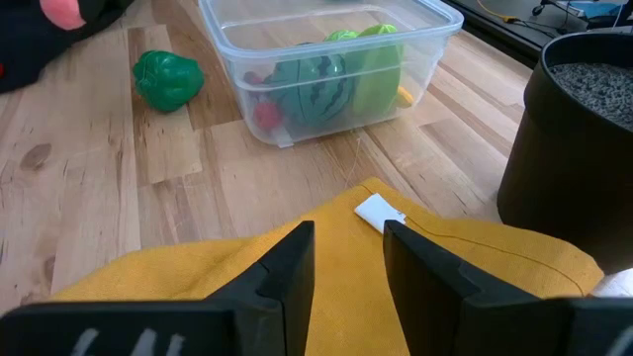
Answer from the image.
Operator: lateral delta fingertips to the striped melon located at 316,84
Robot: Left 13 mm
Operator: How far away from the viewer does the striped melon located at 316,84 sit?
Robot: 217 mm
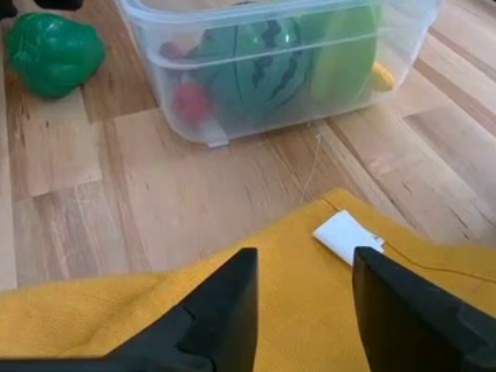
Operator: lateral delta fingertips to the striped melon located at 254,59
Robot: Left 17 mm
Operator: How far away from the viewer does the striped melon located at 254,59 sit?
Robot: 215 mm
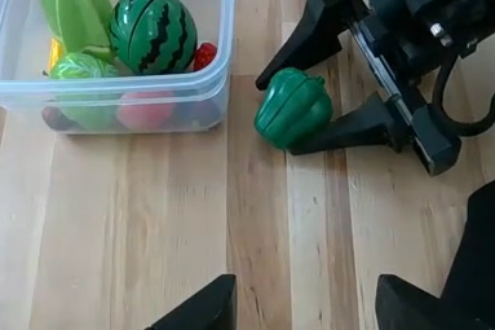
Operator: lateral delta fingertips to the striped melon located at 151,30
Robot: Left 95 mm
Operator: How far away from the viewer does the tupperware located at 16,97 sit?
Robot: 257 mm
